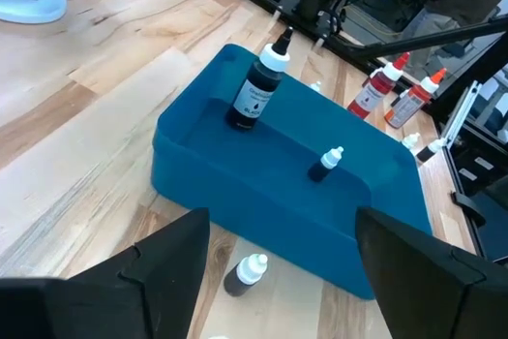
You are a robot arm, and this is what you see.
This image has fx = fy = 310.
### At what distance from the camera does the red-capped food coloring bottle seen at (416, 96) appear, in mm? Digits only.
532

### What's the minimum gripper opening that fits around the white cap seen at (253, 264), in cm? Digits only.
2.1

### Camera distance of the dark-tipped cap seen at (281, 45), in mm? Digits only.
308

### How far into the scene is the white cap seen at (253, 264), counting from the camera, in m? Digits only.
0.220

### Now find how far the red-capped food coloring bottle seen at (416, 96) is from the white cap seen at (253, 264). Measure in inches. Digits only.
18.0

